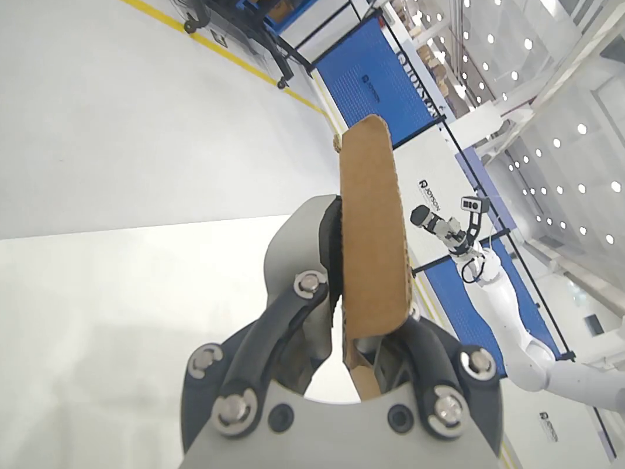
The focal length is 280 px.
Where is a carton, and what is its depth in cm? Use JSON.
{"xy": [369, 198], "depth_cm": 10.7}
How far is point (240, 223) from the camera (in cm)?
42.0
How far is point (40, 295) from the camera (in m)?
0.189
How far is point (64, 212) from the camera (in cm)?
73.8
